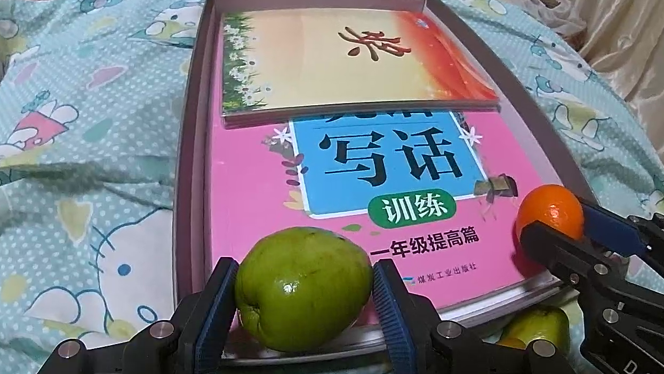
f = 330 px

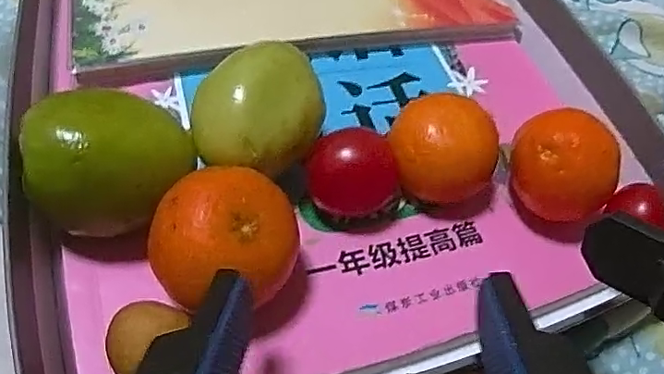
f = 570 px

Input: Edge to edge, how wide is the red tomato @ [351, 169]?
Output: 2.8 centimetres
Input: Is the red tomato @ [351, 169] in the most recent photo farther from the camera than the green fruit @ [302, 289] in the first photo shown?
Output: yes
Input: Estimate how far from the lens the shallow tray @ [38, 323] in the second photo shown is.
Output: 12.4 centimetres
